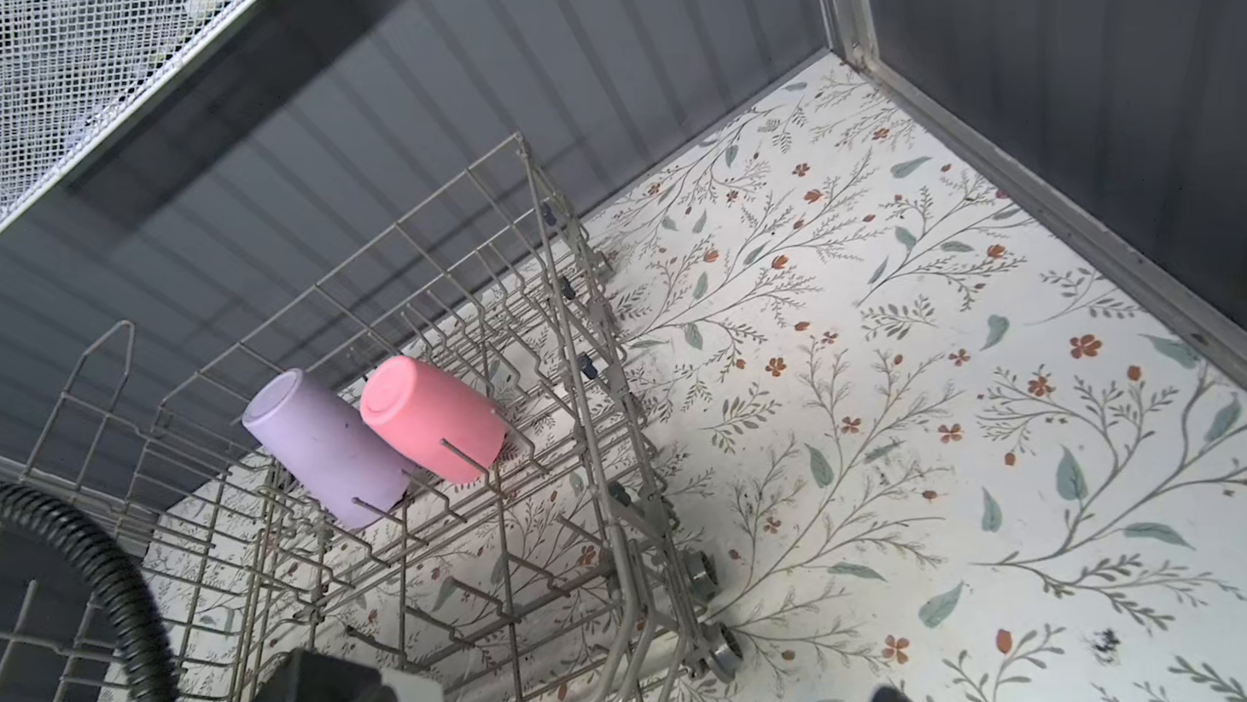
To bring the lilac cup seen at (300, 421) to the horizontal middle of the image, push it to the right.
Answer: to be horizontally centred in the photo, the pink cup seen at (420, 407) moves right.
